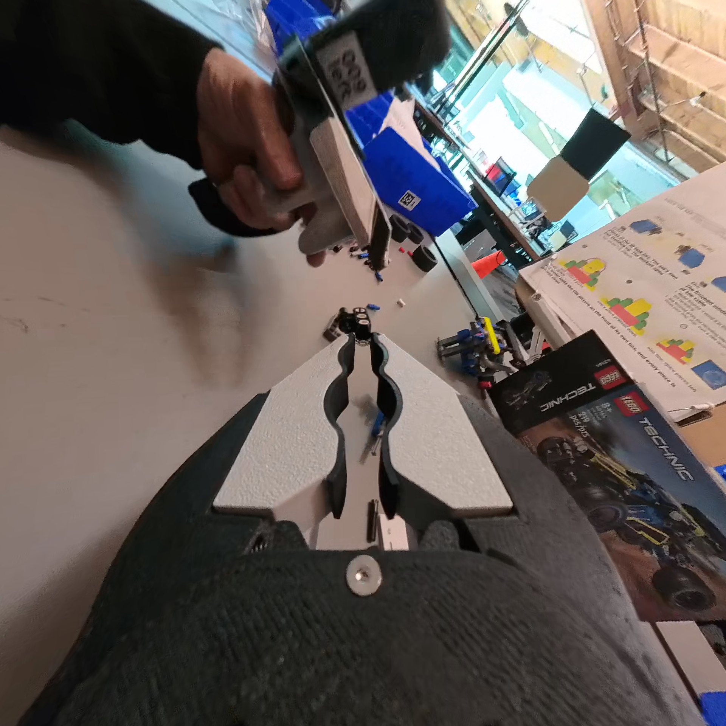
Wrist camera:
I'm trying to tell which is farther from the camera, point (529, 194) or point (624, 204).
point (624, 204)
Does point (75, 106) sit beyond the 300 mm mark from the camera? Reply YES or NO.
NO
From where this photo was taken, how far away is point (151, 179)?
roughly 237 mm
